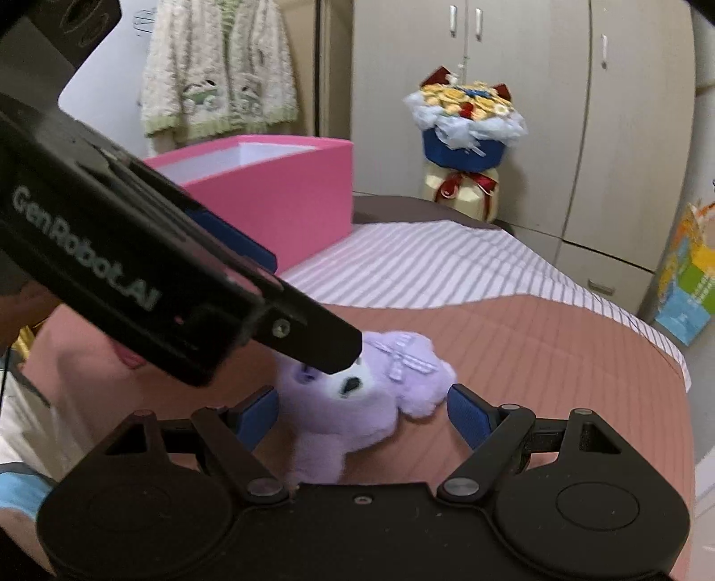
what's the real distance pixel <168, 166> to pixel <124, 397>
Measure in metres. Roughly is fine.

roughly 0.30 metres

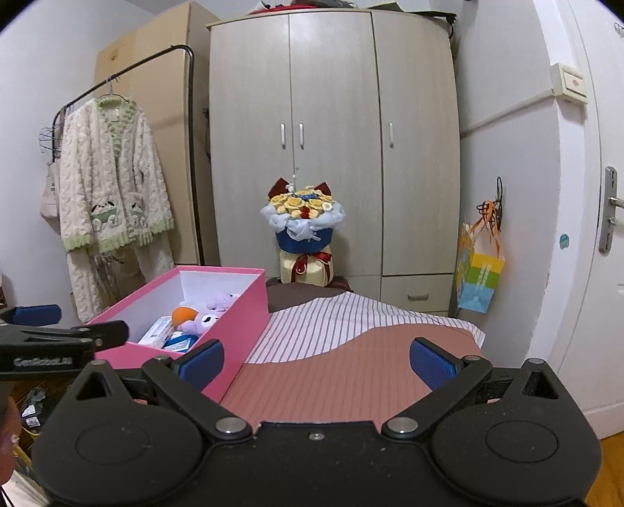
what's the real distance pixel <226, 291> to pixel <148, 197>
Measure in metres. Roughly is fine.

roughly 0.88 metres

